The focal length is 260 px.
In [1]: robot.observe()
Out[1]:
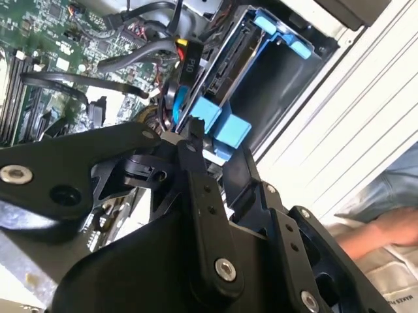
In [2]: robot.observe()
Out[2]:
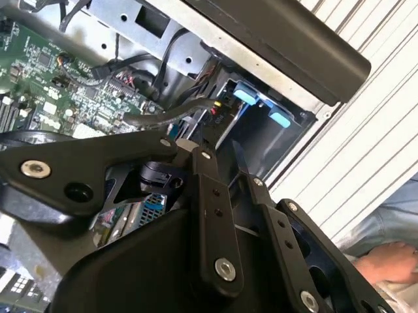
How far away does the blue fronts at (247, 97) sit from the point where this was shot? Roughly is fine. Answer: 18 cm.
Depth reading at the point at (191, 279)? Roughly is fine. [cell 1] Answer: 6 cm.
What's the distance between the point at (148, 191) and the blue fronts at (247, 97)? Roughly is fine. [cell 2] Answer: 11 cm.
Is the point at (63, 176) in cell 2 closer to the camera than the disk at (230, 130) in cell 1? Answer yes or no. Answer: Yes.
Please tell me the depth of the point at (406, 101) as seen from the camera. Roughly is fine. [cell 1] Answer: 37 cm.
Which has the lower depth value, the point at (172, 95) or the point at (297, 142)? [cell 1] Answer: The point at (172, 95).
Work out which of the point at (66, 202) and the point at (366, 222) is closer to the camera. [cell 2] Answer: The point at (66, 202).
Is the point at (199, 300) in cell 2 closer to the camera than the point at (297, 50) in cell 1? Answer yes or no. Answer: Yes.
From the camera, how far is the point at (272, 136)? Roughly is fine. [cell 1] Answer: 21 cm.
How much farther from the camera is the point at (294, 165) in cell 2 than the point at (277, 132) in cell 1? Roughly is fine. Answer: 18 cm.
